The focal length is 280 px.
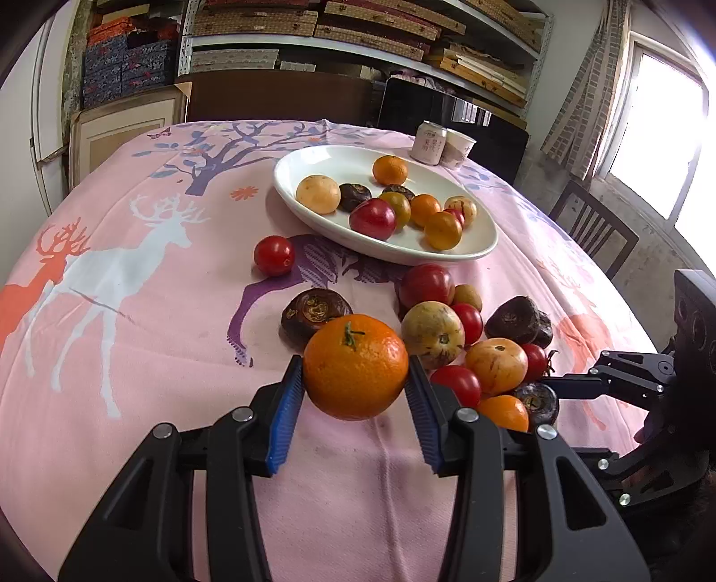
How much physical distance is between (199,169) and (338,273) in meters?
0.273

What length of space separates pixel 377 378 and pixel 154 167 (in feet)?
1.375

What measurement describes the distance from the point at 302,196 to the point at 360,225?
2.64 inches

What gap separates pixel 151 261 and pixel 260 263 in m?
0.096

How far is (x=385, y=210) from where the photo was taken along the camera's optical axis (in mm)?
219

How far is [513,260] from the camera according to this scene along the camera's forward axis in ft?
0.994

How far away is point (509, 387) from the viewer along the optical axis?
5.63 inches

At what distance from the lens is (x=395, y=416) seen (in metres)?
0.141

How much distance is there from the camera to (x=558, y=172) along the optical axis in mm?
1178

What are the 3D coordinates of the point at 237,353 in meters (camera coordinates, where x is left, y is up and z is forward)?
(0.068, -0.034, 0.148)

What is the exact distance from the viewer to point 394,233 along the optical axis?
0.265 meters

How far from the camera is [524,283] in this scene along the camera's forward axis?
10.68 inches

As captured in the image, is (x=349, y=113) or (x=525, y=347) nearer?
(x=525, y=347)

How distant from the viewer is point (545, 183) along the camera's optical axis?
1284 millimetres

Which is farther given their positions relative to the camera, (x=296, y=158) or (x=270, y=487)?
(x=296, y=158)

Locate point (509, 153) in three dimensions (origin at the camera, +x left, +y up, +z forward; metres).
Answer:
(-0.931, 0.847, 1.295)

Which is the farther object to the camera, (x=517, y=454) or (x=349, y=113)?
(x=349, y=113)

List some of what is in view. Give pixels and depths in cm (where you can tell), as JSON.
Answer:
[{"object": "can", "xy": [428, 143], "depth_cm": 49.6}, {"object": "white oval dish", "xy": [483, 244]}, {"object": "paper cup", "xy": [458, 148], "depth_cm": 50.5}, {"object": "table", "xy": [134, 358], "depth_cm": 12.0}]
